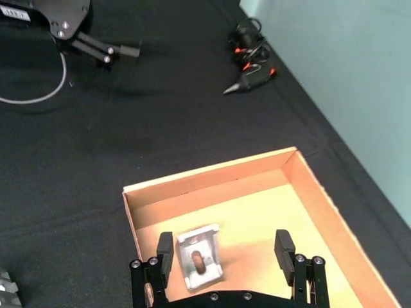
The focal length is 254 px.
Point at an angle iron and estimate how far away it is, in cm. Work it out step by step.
Location: (199, 260)
Edge pixels: (180, 262), (218, 254)
Apparent span = √((218 - 180)² + (262 - 254)²) = 39 px
Real span ≈ 3.5 cm
Depth = focal length · real span / apparent span = 254 · 3.5 / 39 = 22.8 cm
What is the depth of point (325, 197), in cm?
27.4
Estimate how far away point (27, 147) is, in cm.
26.5
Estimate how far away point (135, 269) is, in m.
0.131
